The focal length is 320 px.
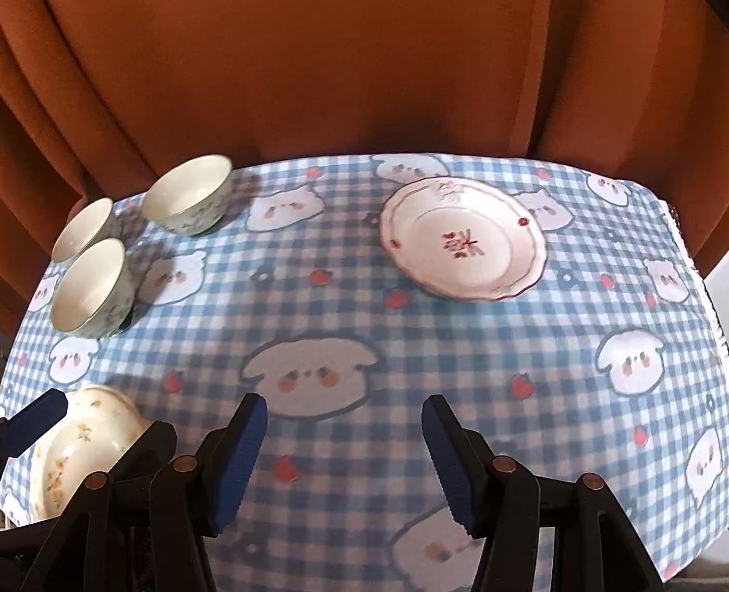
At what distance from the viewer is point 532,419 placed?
0.764 ft

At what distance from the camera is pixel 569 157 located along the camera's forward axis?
0.412 metres

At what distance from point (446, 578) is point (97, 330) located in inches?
15.49

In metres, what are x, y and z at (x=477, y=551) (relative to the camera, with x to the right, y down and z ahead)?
(0.091, 0.191, 0.176)

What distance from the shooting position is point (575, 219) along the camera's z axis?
367mm

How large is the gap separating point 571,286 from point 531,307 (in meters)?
0.068

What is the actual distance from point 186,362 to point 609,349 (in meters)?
0.433

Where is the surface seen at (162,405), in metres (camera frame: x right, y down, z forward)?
(-0.193, 0.103, 0.251)

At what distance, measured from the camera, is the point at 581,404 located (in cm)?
23.5

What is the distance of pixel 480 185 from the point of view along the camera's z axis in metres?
0.352

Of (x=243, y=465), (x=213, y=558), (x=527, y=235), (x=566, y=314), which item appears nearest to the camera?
(x=243, y=465)

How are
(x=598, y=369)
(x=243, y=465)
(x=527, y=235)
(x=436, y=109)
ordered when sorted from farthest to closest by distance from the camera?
(x=436, y=109) → (x=527, y=235) → (x=598, y=369) → (x=243, y=465)

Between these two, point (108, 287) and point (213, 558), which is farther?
point (108, 287)

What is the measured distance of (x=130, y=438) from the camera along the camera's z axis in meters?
0.191

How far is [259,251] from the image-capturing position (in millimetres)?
348

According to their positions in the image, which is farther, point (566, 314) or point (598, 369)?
point (566, 314)

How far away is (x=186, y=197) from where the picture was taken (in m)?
0.374

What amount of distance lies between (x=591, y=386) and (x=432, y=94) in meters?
0.386

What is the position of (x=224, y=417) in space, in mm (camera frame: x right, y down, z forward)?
(-121, 105, 246)

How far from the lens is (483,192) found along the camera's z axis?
0.350 m

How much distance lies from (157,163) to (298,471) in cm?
50.6

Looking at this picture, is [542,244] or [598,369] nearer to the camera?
[598,369]

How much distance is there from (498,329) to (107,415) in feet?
1.208
